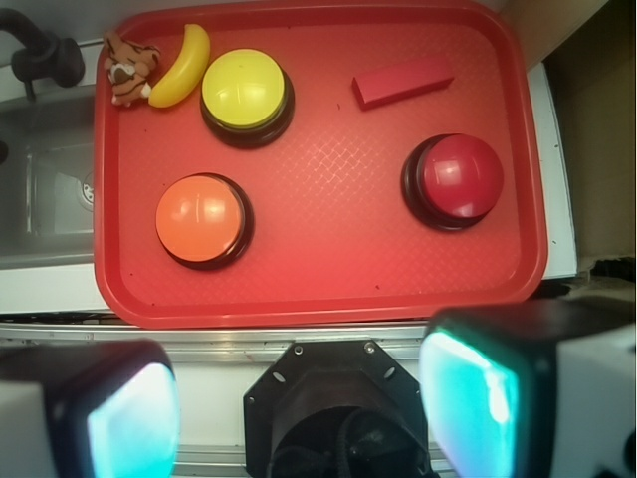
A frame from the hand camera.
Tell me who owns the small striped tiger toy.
Can't tell from the photo.
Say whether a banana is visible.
Yes, a yellow toy banana.
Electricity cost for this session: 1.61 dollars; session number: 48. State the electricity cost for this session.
1.61 dollars
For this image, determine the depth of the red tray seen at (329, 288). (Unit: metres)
0.301 m
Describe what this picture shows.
A red tray holds yellow, orange and red dome buttons, a red block, a toy banana and a small tiger toy, with a grey sink to the left and a gripper at the bottom.
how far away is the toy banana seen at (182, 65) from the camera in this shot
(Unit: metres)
0.299 m
